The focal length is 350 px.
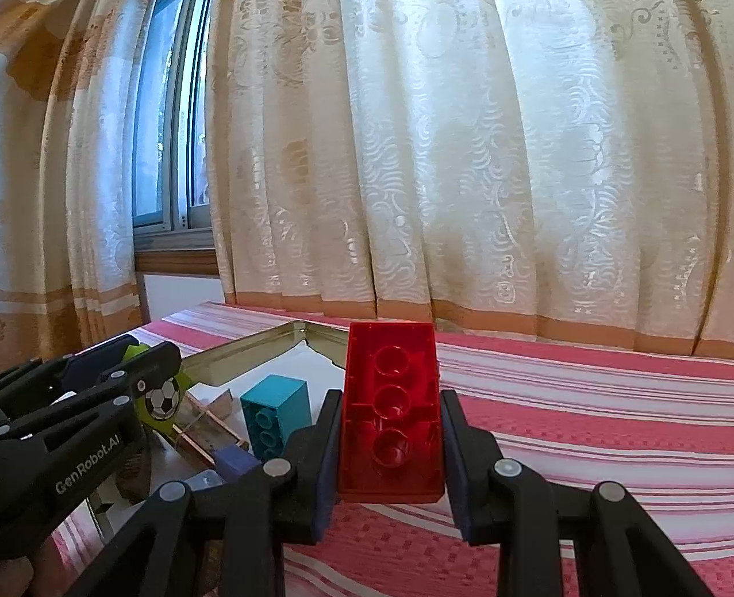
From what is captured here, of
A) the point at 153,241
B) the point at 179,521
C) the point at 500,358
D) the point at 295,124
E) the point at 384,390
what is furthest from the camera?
the point at 153,241

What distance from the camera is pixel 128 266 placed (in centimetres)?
84.8

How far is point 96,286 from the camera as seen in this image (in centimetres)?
77.7

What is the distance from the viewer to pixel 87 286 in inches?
31.88

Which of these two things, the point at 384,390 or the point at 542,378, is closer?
the point at 384,390

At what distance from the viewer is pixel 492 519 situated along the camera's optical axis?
61mm

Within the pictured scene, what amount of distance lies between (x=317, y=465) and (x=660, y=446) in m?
0.308

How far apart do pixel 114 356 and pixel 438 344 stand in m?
0.390

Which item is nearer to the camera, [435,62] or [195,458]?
[195,458]

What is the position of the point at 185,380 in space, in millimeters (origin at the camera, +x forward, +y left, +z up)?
(184, 107, -47)

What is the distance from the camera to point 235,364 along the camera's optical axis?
35.8cm

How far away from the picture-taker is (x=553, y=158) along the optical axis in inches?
15.36

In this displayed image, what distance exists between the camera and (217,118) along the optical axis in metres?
0.575

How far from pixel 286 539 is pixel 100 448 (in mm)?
73

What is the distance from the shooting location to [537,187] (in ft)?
1.350

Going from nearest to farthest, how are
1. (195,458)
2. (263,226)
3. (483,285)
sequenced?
(195,458) → (483,285) → (263,226)

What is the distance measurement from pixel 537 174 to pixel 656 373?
0.998ft

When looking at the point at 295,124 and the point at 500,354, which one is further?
the point at 295,124

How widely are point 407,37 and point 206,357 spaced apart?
1.763 feet

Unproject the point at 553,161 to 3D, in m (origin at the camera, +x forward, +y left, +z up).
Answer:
(0.392, -0.240, 0.182)

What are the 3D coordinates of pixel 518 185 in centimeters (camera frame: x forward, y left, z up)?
(40.3, -18.9, 14.5)

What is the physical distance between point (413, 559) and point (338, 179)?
480 mm

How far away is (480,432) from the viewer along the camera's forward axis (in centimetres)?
8.8
